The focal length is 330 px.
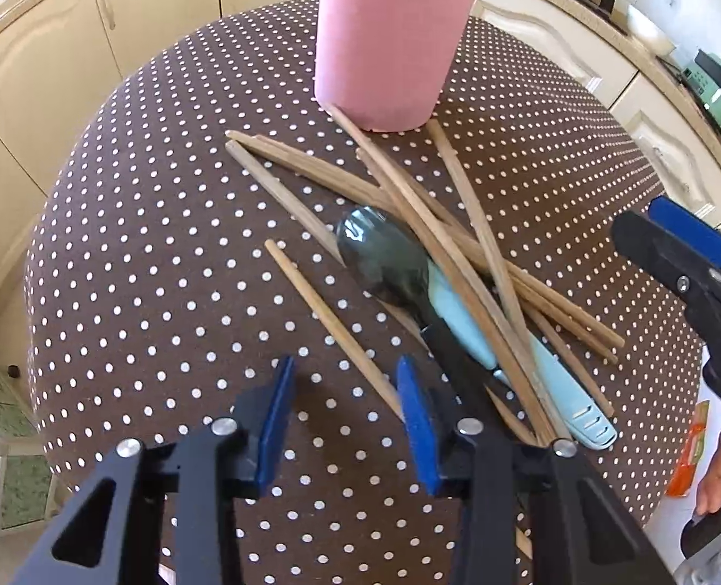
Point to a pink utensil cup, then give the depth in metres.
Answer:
(384, 34), 0.118 metres

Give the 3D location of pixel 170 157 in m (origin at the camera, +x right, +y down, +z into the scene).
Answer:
(-0.106, -0.076, 0.150)

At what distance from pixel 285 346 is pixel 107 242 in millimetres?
109

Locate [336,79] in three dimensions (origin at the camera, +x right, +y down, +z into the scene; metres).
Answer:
(-0.012, -0.118, 0.153)

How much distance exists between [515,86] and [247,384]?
0.312 m

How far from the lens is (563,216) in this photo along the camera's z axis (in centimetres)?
18.1

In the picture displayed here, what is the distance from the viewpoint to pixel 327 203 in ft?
0.505

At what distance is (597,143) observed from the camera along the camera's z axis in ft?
0.753

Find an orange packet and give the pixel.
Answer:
(686, 464)

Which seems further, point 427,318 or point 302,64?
point 302,64

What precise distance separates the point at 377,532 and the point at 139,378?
11.7 cm

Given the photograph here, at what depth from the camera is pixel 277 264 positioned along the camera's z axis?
139mm

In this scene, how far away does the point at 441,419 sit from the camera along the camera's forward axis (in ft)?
0.272

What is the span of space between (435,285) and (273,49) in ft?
0.731

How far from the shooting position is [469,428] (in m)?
0.076

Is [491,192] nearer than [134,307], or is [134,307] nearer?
[134,307]

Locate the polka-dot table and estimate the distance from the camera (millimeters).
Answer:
[155, 246], 132 millimeters

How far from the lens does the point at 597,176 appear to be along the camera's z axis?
209 mm

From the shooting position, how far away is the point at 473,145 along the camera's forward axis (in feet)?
0.614

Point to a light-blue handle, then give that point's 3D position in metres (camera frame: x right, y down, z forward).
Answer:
(567, 397), at (0.103, 0.052, 0.132)

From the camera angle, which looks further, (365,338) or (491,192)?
(491,192)
